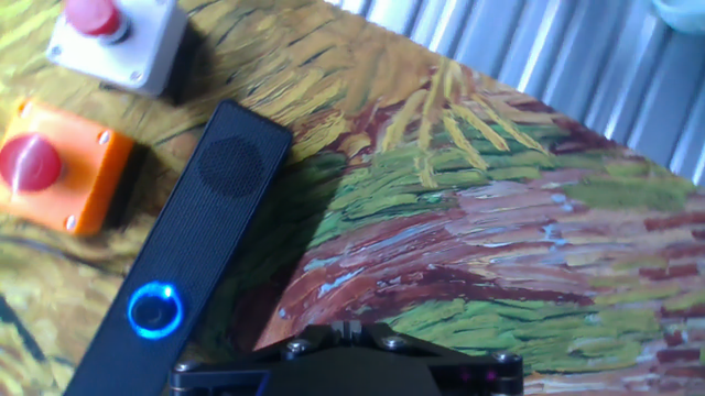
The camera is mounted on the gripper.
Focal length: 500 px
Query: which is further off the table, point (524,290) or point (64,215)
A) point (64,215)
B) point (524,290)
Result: A
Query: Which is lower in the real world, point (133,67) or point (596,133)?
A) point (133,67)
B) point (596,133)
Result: B
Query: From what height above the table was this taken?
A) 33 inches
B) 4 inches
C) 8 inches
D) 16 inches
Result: D
